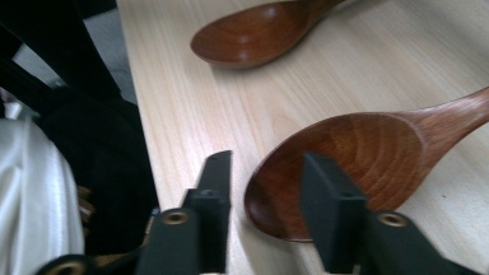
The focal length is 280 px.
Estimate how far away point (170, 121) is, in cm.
15.4
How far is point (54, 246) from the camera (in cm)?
16.3
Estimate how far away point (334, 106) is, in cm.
13.2
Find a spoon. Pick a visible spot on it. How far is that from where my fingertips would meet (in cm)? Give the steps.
Where the fingertips would meet: at (260, 168), depth ≈ 11.2 cm
Spoon: at (386, 147), depth ≈ 8.6 cm
Ahead = object depth - fingertip depth = 8.6 - 11.2 = -2.6 cm
Right of the fingertips ≈ 3.7 cm
Down from the fingertips ≈ -0.8 cm
Distance = √(ahead² + right² + down²) = √((-2.6)² + 3.7² + (-0.8)²) = 4.6 cm
